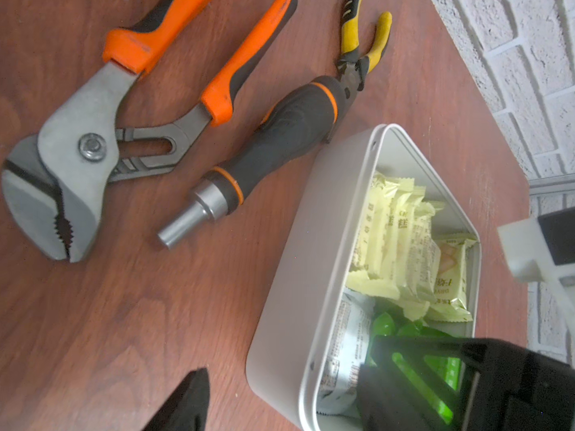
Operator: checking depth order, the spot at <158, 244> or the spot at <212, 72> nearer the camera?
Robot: the spot at <158, 244>
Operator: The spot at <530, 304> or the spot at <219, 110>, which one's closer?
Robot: the spot at <219, 110>
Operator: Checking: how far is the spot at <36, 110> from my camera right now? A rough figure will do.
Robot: 12 cm
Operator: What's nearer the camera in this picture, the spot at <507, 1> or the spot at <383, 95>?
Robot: the spot at <383, 95>
